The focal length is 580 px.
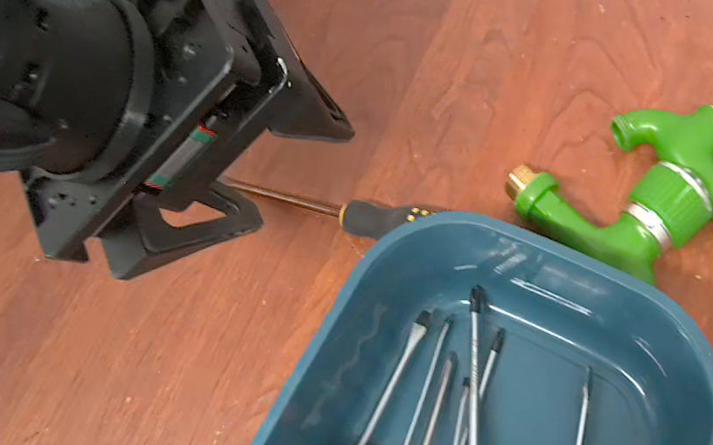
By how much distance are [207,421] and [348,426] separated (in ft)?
0.262

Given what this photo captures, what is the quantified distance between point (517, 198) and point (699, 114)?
11.1 cm

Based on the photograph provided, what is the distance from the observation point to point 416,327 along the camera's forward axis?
0.301 meters

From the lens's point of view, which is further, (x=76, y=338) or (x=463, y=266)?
(x=76, y=338)

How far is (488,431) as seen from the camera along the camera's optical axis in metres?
0.272

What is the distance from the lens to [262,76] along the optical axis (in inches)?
8.92

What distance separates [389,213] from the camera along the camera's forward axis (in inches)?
12.82

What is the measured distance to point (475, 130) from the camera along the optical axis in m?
0.362

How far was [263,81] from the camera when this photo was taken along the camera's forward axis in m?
0.227

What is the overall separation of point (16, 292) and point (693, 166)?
15.55 inches

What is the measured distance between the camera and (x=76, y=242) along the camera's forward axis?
0.758ft

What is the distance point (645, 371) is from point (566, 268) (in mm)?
67

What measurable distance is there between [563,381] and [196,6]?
211mm

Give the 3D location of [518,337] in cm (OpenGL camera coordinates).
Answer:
(8.3, -5.5, -28.8)

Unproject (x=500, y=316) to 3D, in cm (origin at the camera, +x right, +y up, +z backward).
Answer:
(7.6, -4.6, -29.5)

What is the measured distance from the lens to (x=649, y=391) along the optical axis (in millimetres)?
253

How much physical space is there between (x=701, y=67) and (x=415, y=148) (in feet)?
0.613

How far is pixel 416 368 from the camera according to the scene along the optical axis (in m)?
0.298

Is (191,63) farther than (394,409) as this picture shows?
No

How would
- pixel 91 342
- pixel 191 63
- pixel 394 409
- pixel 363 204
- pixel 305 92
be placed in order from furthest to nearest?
pixel 91 342 → pixel 363 204 → pixel 394 409 → pixel 305 92 → pixel 191 63

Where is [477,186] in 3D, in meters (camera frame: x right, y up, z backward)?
(0.073, 0.020, -0.342)

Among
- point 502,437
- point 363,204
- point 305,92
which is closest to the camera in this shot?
point 305,92

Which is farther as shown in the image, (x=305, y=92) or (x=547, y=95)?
(x=547, y=95)
